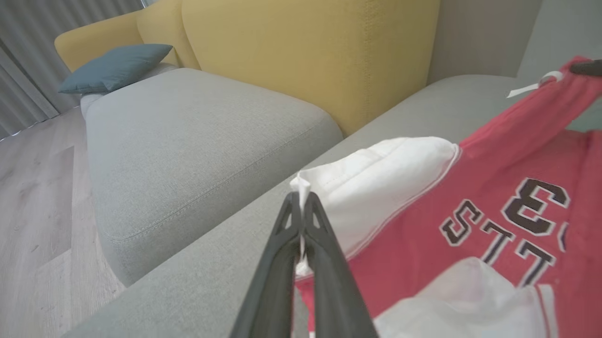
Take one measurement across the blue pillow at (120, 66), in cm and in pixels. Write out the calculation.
True size ≈ 65.5 cm
Opposite edges: (59, 92), (171, 45)
Apparent size = √((171 − 59)² + (92 − 45)²) = 121 px
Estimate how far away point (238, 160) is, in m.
0.457
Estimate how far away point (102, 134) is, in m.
0.661
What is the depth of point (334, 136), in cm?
58.2
